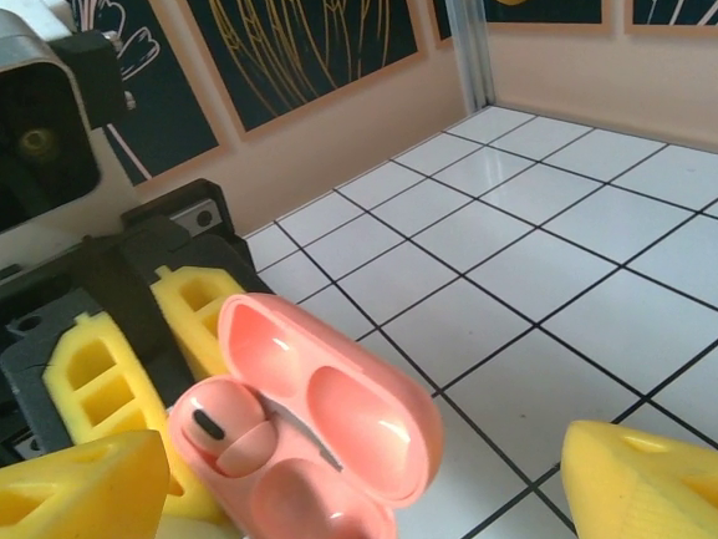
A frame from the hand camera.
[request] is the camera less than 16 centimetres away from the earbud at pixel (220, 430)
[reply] Yes
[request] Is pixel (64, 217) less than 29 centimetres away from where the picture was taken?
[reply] Yes
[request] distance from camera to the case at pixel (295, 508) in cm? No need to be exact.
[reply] Approx. 10 centimetres
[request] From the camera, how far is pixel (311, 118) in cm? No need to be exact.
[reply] Approx. 75 centimetres
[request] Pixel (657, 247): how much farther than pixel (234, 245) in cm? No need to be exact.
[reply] Approx. 26 centimetres
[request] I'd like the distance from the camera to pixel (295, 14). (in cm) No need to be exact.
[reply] Approx. 68 centimetres
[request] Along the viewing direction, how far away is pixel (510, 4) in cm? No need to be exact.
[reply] Approx. 72 centimetres
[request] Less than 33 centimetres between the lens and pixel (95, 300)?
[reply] Yes
